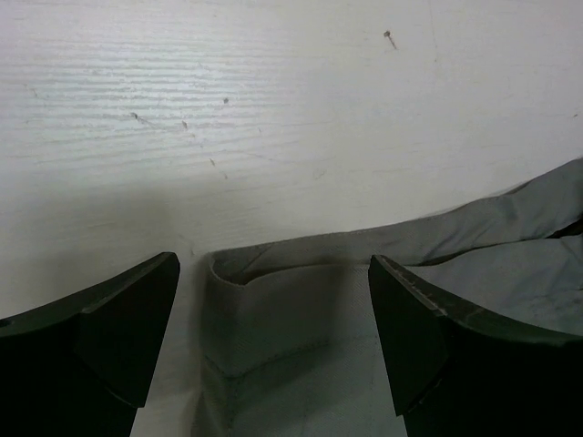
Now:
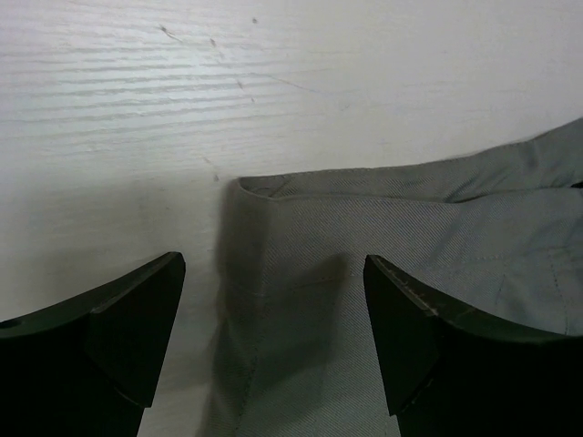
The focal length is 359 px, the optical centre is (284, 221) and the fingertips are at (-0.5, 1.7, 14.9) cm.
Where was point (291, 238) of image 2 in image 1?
[266, 311]
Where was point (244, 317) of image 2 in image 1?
[218, 396]
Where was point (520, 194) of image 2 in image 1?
[501, 247]
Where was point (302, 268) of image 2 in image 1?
[277, 341]
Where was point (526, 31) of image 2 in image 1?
[500, 88]
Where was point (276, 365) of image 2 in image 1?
[254, 432]
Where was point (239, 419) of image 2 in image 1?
out of view
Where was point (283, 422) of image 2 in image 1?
out of view
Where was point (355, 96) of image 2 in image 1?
[329, 163]
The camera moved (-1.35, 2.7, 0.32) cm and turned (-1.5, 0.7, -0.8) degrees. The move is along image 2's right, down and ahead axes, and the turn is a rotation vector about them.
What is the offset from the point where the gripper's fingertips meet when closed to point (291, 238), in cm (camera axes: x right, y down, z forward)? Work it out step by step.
Match in image 1: (266, 311)
Lens distortion: small
Corrected for the turn = (266, 311) rotated by (1.5, -0.7, 0.8) degrees = (261, 301)
Parallax in y = 301 - 238 = 63 px
Pixels from centre = 301 - 221 = 80 px
Depth = (focal length × move down - pixels from centre × move ahead) / parallax = (359 × 2.7 - 80 × 0.32) / 63 = (969.3 - 25.6) / 63 = 943.7 / 63 = 15.0 cm
Right of the camera = (x - centre x) × depth / focal length = (291 - 284) × 15.0 / 359 = 0.3 cm
Down from the camera = (y - centre y) × depth / focal length = (238 - 221) × 15.0 / 359 = 0.7 cm
From the fingertips = (right, down, depth) - fingertips = (0.3, 0.7, 15.0) - (-0.5, 1.7, 14.9) = (0.8, -1.0, 0.1) cm
Would the fingertips close on that exact spot? maybe
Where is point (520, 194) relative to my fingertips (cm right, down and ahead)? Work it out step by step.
Match in image 1: (501, 247)
Lens distortion: small
Corrected for the turn = (501, 247) rotated by (1.5, -0.7, 0.8) degrees = (494, 240)
Parallax in y = 240 - 194 = 46 px
Pixels from centre = 240 - 221 = 19 px
Depth = (focal length × move down - pixels from centre × move ahead) / parallax = (359 × 2.7 - 19 × 0.32) / 46 = (969.3 - 6.08) / 46 = 963.22 / 46 = 20.9 cm
Right of the camera ≈ 13.9 cm
Down from the camera ≈ -1.6 cm
From the fingertips = (right, down, depth) - fingertips = (13.9, -1.6, 20.9) - (-0.5, 1.7, 14.9) = (14.4, -3.3, 6.0) cm
Would the fingertips close on that exact spot? no
